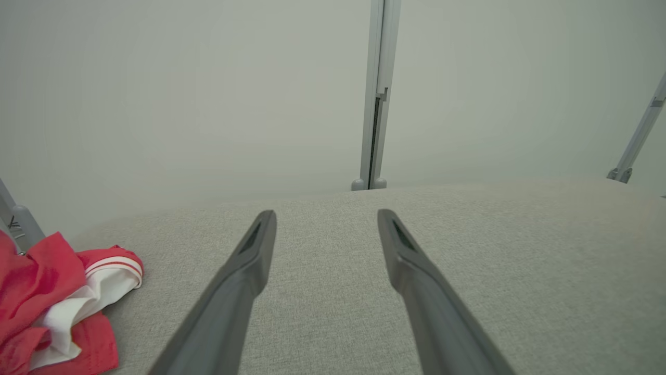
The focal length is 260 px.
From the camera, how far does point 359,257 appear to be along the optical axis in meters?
0.288

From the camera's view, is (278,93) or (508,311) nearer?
(508,311)

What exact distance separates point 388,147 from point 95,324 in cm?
72.0

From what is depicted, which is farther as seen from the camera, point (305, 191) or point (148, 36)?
point (305, 191)

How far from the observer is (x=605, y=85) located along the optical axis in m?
0.763

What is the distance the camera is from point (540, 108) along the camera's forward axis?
77.1 centimetres

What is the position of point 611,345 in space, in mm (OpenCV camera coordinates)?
(236, 123, 200)

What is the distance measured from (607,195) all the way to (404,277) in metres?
0.628

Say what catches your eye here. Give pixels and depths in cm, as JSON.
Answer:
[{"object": "garment", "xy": [57, 292], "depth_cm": 18.3}]

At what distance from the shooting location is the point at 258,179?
74.5 cm

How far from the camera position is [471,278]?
0.260 m

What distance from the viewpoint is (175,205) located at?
0.733 m

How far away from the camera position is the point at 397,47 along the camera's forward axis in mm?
634

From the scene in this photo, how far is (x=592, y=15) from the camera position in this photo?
0.653 meters

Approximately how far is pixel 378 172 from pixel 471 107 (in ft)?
1.076

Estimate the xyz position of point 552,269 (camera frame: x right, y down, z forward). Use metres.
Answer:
(0.240, 0.076, 0.271)

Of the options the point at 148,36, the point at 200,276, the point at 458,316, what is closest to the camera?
the point at 458,316

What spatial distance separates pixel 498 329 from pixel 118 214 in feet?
3.018
